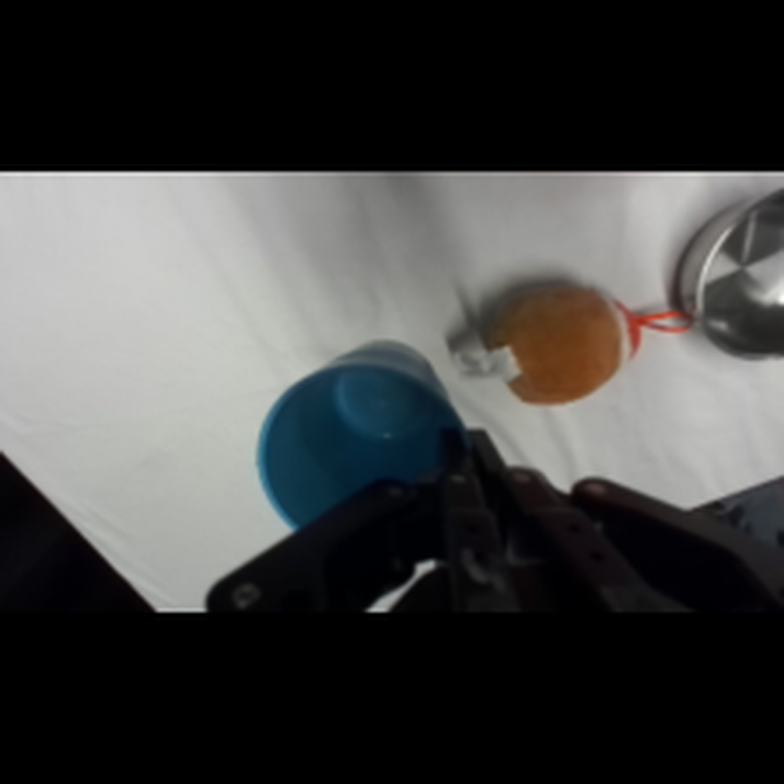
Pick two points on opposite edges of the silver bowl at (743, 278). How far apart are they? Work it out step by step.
Real size ≈ 11.3 cm
Edges: (726, 208), (726, 348)
Size in pixels = 348 − 208 = 140 px
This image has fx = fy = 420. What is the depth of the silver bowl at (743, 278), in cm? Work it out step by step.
Depth = focal length × real size / size in pixels = 420 × 11.3 / 140 = 33.9 cm
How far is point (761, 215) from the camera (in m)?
0.325
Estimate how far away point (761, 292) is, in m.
0.348
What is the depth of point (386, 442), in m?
0.214
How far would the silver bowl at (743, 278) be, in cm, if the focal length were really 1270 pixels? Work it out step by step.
Depth = focal length × real size / size in pixels = 1270 × 11.3 / 140 = 102.5 cm
